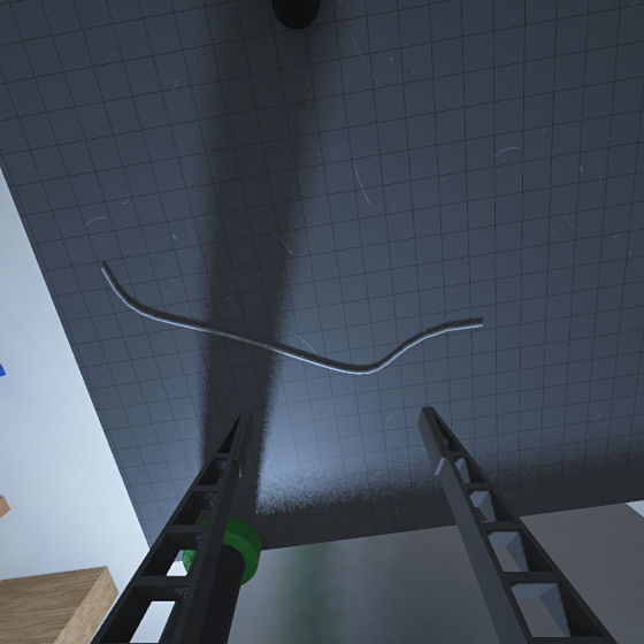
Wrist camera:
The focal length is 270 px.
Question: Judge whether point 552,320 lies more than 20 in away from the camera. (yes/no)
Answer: No

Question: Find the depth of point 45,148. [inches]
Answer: The camera is 9.3 in from point 45,148.

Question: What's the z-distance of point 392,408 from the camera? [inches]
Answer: Depth: 11.6 in.

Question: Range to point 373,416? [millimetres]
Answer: 298 mm or so.

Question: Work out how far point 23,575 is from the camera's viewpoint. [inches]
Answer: Around 55.9 in.

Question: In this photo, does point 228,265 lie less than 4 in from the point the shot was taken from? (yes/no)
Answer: No

